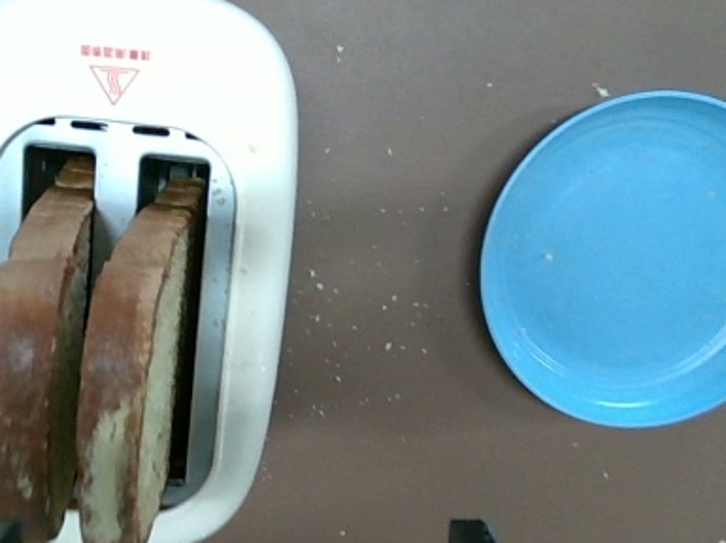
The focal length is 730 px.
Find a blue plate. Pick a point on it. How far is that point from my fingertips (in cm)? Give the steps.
Where the fingertips would meet: pixel (237, 537), depth ≈ 16.4 cm
Blue plate: pixel (647, 270), depth ≈ 43.7 cm
Forward = object depth - fingertip depth = 43.7 - 16.4 = 27.3 cm
Right of the fingertips ≈ 22.9 cm
Down from the fingertips ≈ -5.6 cm
Total distance = sqrt(forward^2 + right^2 + down^2) = sqrt(27.3^2 + 22.9^2 + (-5.6)^2) = 36.1 cm
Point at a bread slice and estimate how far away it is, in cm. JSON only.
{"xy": [136, 345], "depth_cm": 20.1}
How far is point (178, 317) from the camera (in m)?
0.26
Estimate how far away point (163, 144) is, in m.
0.26
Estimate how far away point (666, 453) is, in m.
0.47
